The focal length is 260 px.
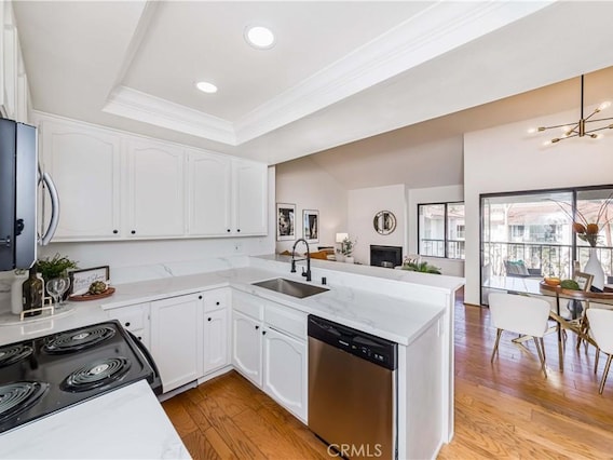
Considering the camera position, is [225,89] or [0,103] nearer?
[0,103]

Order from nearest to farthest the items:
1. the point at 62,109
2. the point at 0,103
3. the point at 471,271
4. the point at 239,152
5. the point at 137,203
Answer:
the point at 0,103 → the point at 62,109 → the point at 137,203 → the point at 239,152 → the point at 471,271

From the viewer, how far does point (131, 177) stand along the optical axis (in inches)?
94.8

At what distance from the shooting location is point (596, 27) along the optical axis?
113cm

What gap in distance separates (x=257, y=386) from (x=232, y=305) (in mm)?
746

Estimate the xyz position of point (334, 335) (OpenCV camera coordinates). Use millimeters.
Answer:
(171, 646, 1603)

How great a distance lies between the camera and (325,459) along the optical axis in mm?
1667

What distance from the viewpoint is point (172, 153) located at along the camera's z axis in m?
2.65

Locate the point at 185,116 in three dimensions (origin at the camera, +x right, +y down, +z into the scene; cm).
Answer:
(-109, -103, 237)

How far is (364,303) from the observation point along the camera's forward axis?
1.83 m

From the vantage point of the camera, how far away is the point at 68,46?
1.30m

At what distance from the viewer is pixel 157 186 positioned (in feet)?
8.39

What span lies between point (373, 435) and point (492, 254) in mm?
4216

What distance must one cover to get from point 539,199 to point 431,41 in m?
4.05

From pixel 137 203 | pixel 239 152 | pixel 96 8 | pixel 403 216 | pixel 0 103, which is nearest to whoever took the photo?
pixel 0 103

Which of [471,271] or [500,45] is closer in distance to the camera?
[500,45]

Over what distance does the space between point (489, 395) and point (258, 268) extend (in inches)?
103

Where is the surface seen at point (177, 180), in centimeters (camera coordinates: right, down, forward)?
(-131, -50, 269)

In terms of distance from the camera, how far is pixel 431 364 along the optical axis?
1.58 metres

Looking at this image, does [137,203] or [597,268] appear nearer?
[137,203]

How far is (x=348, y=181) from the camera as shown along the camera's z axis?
7.36 metres

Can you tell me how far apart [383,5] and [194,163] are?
7.35 feet

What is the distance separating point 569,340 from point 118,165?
5459mm
